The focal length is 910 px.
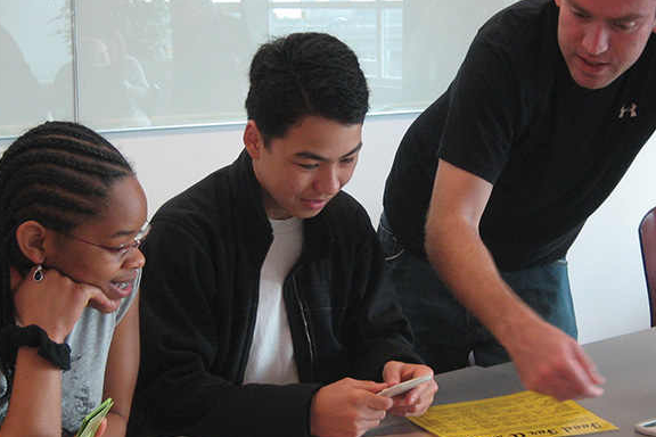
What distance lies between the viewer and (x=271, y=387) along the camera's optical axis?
4.47 ft

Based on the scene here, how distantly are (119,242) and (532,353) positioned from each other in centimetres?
57

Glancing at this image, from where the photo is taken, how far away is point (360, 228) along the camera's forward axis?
5.31 feet

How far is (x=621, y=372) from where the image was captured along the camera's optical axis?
64.8 inches

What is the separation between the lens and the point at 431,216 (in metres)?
1.54

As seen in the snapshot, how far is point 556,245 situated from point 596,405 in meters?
0.55

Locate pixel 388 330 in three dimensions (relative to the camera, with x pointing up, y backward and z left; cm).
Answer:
(-20, -161, -11)

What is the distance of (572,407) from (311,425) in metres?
0.44

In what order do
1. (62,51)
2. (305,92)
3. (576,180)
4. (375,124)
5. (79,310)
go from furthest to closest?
(375,124), (62,51), (576,180), (305,92), (79,310)

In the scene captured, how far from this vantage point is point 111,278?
1223 mm

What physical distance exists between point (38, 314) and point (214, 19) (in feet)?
5.54

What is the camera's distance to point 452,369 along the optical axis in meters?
1.97

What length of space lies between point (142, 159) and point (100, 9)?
0.44 meters

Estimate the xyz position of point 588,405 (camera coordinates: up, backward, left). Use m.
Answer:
(-0.31, -1.48, -0.43)

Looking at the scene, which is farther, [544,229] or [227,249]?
[544,229]

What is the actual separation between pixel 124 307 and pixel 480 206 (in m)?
0.61

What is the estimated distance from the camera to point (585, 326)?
3882 millimetres

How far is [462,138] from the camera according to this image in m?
1.55

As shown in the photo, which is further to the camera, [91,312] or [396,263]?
[396,263]

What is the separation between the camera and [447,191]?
60.4 inches

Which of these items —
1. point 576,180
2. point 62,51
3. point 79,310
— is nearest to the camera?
point 79,310

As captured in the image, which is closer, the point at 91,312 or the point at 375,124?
the point at 91,312

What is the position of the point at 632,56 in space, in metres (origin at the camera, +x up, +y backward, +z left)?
(0.28, -1.54, -0.52)
